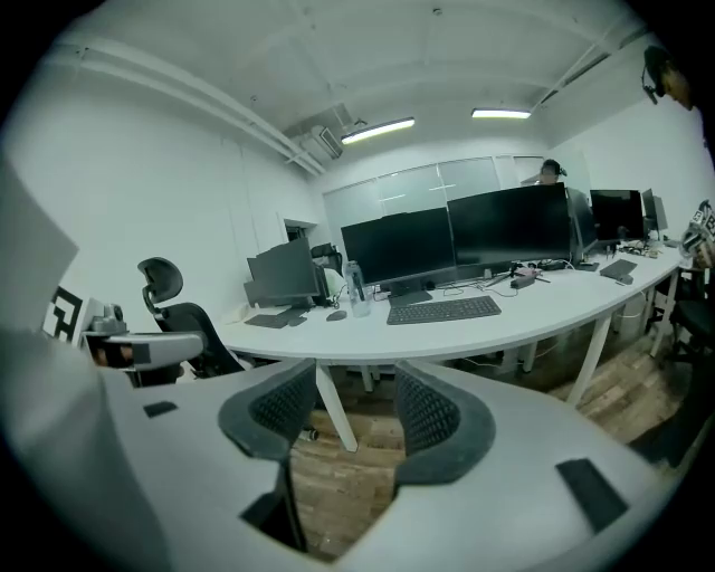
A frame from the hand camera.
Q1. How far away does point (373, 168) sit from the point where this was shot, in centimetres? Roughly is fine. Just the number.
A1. 291

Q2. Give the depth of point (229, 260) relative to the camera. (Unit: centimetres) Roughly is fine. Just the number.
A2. 147

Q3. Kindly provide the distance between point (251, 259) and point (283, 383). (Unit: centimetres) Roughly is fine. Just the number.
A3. 161

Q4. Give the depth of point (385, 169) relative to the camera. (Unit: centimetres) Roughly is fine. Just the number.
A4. 286

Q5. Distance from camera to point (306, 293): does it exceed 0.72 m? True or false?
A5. True

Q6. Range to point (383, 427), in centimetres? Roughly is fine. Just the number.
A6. 86

